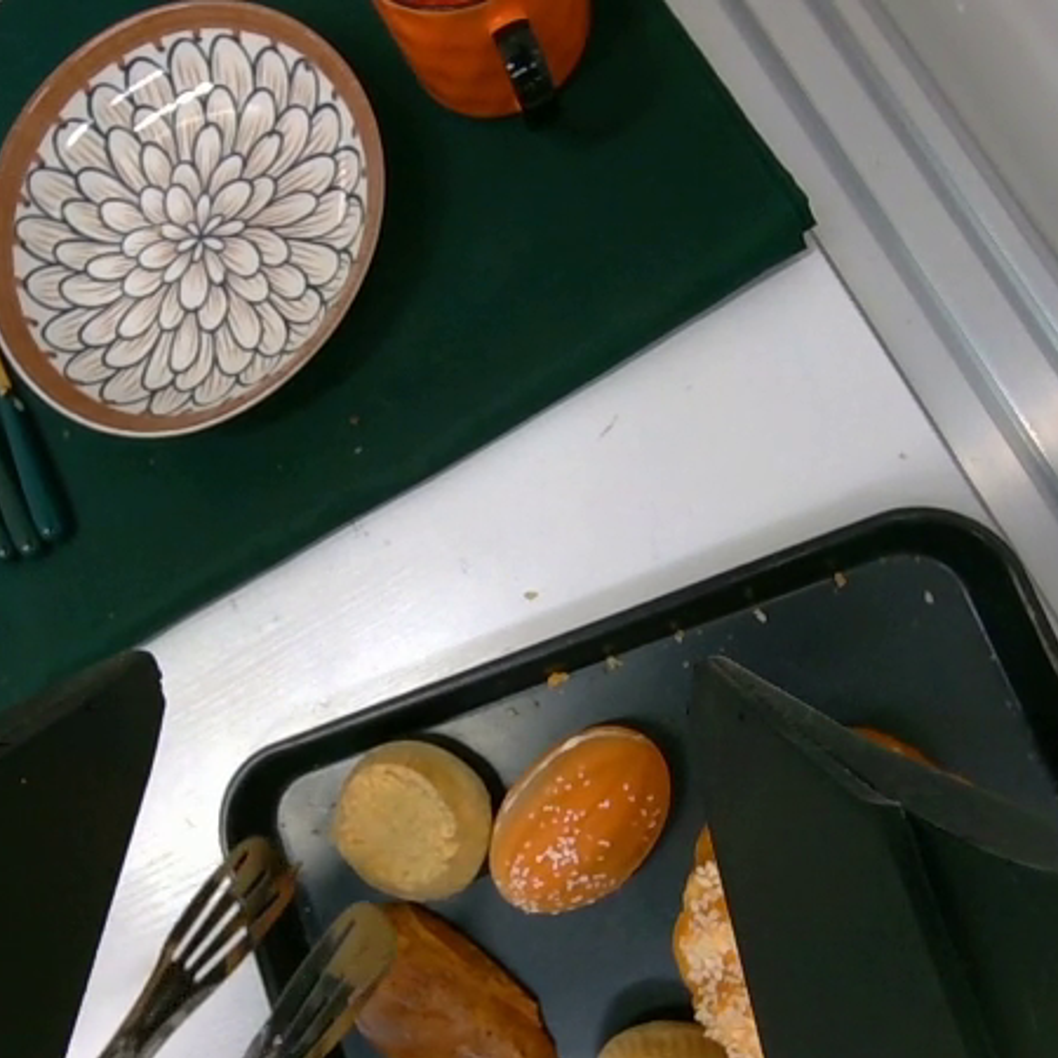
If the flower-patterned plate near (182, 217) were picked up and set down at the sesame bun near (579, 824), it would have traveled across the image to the right.
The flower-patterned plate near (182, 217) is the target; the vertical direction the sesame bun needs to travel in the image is up.
